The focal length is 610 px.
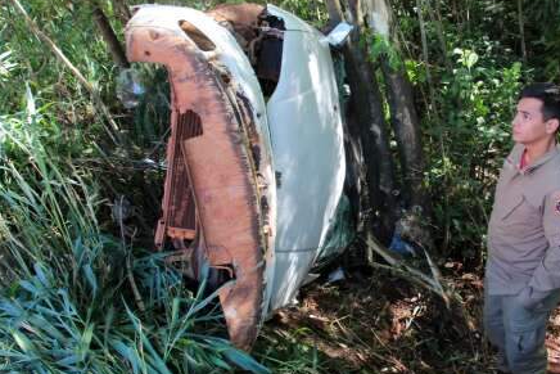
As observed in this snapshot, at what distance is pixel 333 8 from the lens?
347cm

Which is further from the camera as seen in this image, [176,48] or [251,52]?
[251,52]

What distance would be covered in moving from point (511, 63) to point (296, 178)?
8.07 feet

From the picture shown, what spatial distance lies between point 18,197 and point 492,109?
2.73 meters

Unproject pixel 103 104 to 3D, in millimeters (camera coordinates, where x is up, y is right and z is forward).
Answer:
(494, -1059, 3768)

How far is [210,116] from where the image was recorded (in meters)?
2.37

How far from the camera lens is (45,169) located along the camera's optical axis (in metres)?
3.06

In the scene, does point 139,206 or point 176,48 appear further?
point 139,206

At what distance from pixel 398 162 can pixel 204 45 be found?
1.60 metres

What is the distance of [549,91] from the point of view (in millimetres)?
2351

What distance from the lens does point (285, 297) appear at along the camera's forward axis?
2.69 m

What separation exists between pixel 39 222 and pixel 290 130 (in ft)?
4.29

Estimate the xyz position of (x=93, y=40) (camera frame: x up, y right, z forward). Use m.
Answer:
(1.05, -1.34, 4.50)

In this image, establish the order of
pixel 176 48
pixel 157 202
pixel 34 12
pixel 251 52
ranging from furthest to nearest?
pixel 34 12 > pixel 157 202 > pixel 251 52 > pixel 176 48

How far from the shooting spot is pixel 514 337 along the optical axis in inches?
103

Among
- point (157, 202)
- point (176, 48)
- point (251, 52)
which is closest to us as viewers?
point (176, 48)

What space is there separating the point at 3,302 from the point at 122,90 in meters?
1.38

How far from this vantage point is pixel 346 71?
11.2 feet

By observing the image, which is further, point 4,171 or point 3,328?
point 4,171

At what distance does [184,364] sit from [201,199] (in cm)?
65

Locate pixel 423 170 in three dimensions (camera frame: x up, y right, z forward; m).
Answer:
(0.10, 0.84, 3.54)

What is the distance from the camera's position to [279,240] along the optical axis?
8.53 feet

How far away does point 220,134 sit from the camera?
2359 mm
